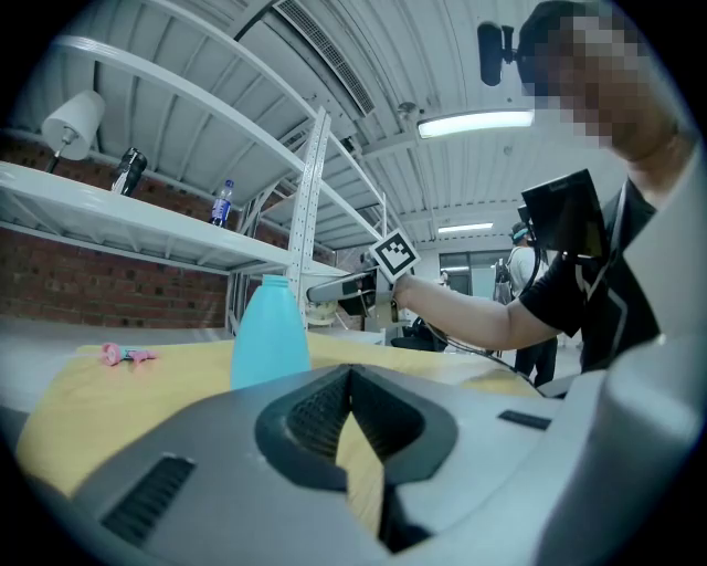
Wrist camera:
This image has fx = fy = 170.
If you measured from the camera, would the container at (268, 332) or point (384, 285) be closer?
Answer: The container at (268, 332)
Between point (230, 321) and point (336, 189), how much farther out is the latter? Answer in inches. No need to be exact.
Answer: ~21 inches
Estimate how far the container at (268, 332) lies from point (336, 189) in the physical scene. Answer in inches. No need to be exact.
Answer: ~59 inches
depth of point (483, 313)
Answer in inches. No need to be exact.
Answer: ~9 inches
How much more distant from the viewpoint is point (410, 345) than point (277, 317)? Answer in inches. No need to be exact.
Answer: ~62 inches
how far is point (483, 313) from point (410, 345) in real life
Answer in inches. No need to be exact.
Answer: ~65 inches
Depth of point (360, 231) from the viewer? Answer in inches. No need to be exact.
Answer: ~50 inches
